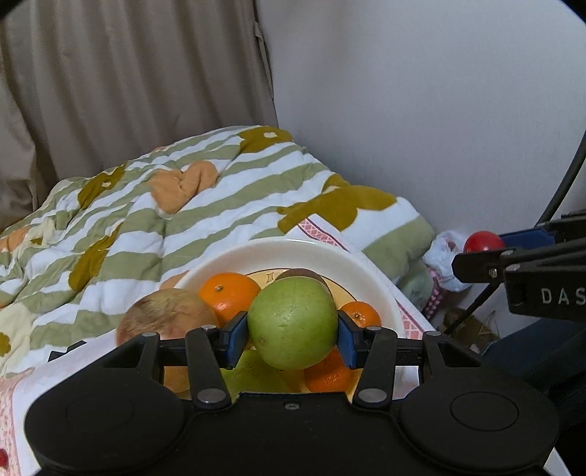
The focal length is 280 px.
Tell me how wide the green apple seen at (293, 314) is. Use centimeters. That'd be about 4.4 cm.
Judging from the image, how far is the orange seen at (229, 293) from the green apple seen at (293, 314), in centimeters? The distance is about 9.8 cm.
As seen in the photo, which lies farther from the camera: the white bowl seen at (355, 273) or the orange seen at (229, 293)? It's the white bowl.
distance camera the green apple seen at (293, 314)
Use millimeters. Around 124 mm.
